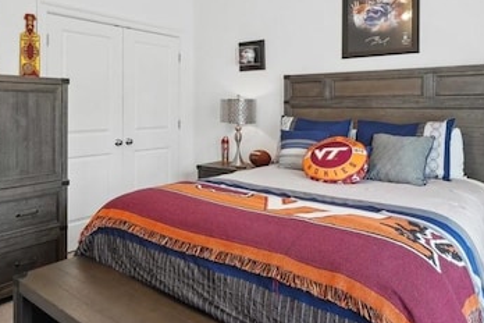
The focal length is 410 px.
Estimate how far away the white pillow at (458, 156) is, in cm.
273.0
